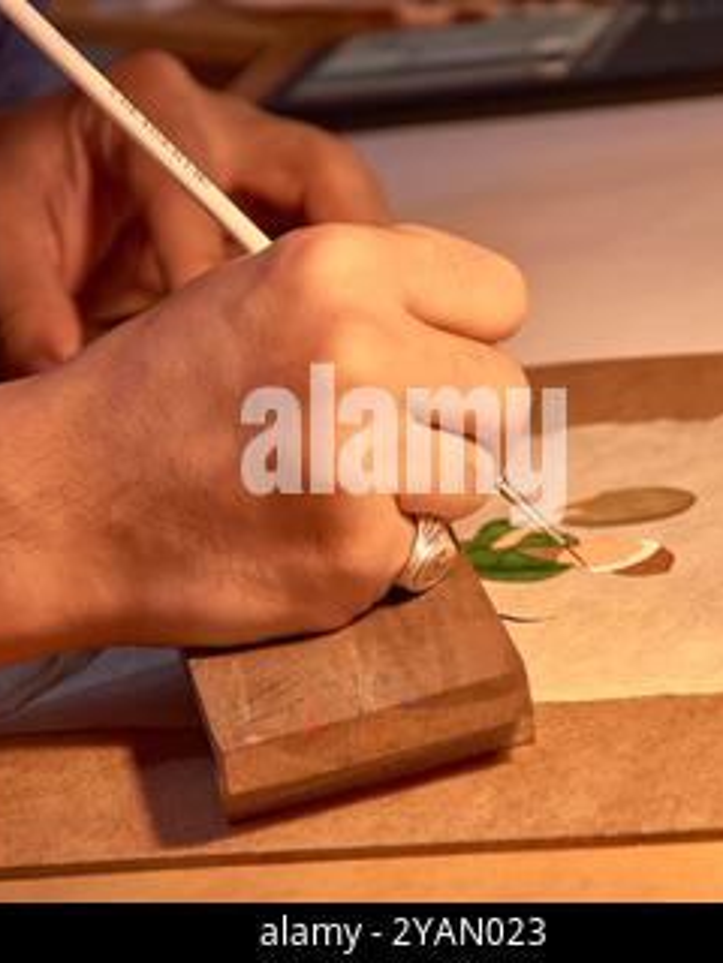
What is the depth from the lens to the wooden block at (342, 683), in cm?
88.0
